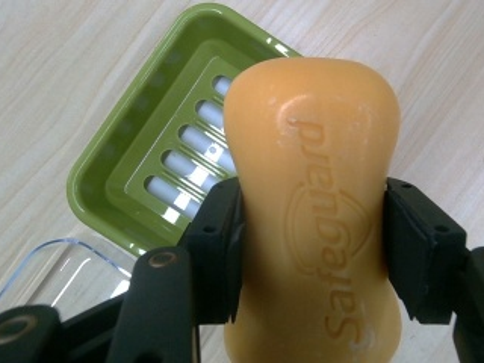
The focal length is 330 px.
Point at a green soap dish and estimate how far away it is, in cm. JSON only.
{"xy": [155, 159], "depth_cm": 18.3}
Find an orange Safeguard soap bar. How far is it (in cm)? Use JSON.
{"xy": [312, 117], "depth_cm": 7.6}
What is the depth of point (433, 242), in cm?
6.8
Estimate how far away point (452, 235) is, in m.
0.068
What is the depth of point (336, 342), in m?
0.081
